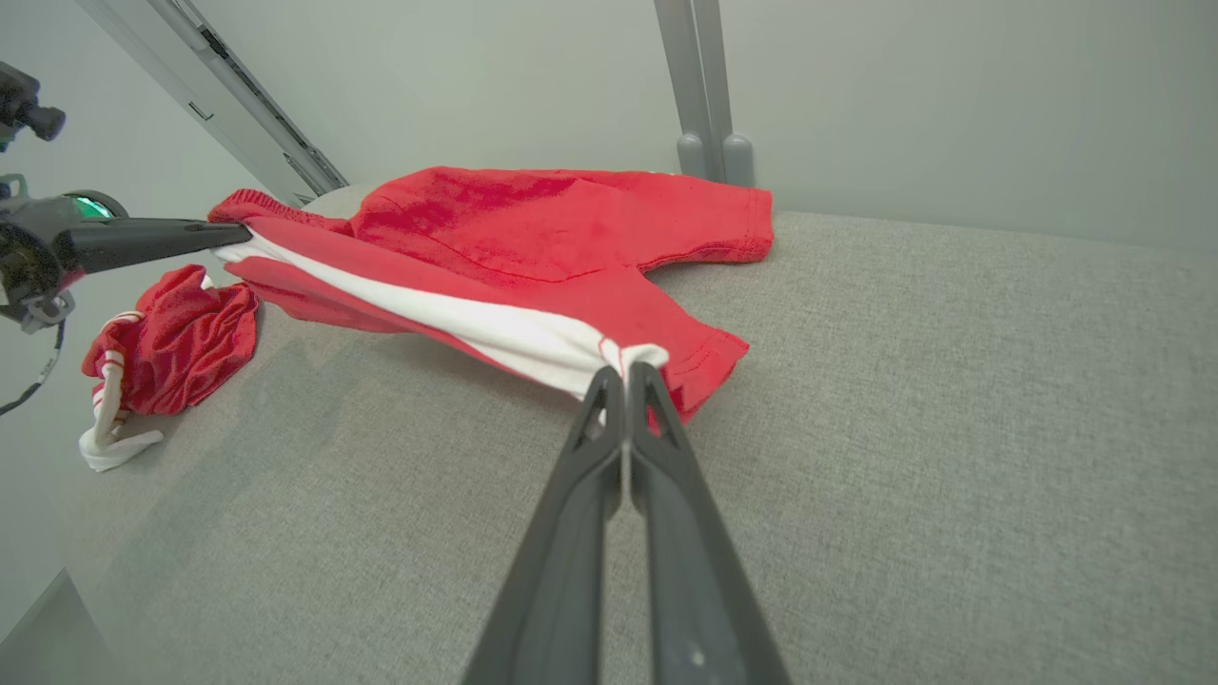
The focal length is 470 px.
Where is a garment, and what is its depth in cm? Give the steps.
Position in the image: (171, 348)
Opposite edges: (115, 316), (194, 404)
Apparent span = sqrt((194 - 115)**2 + (404 - 316)**2) = 118 px
Real span ~ 10.6 cm
Distance = focal length * real span / apparent span = 470 * 10.6 / 118 = 42.2 cm
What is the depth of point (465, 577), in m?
0.252
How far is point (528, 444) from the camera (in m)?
0.285
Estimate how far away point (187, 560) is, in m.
0.334
